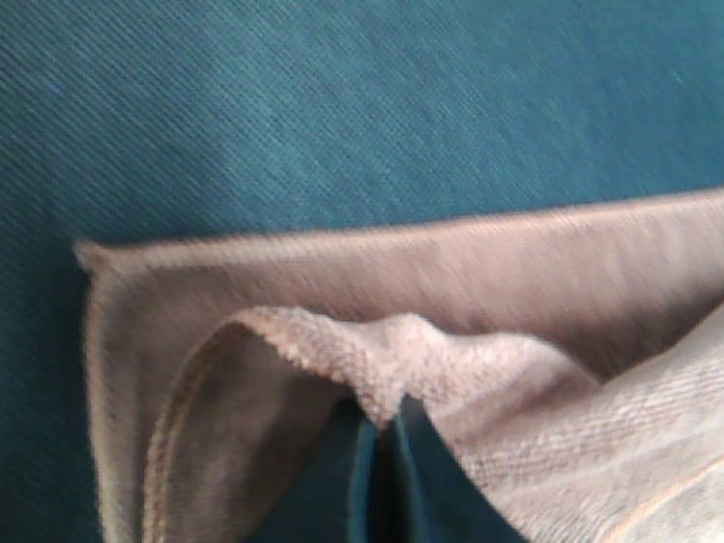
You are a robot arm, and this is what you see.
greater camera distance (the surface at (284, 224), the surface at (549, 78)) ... The surface at (549, 78).
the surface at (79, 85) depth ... 15.5 cm.
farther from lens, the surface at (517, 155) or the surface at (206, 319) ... The surface at (517, 155).
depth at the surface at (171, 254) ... 15.7 cm.
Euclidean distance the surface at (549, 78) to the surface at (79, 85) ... 13.4 cm.
